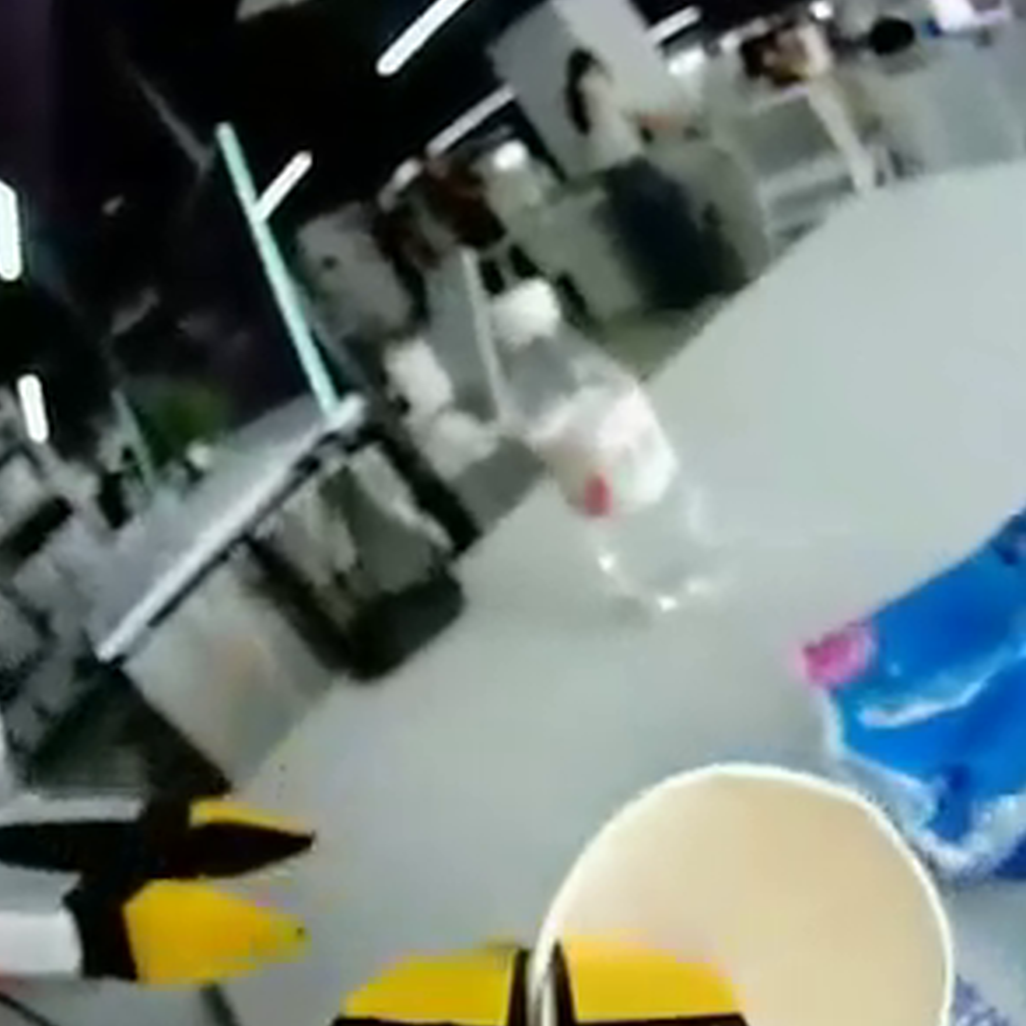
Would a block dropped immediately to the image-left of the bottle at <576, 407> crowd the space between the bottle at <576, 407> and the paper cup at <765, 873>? no
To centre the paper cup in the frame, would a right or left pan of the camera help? right
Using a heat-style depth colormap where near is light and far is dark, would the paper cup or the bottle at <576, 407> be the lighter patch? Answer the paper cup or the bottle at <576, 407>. the paper cup
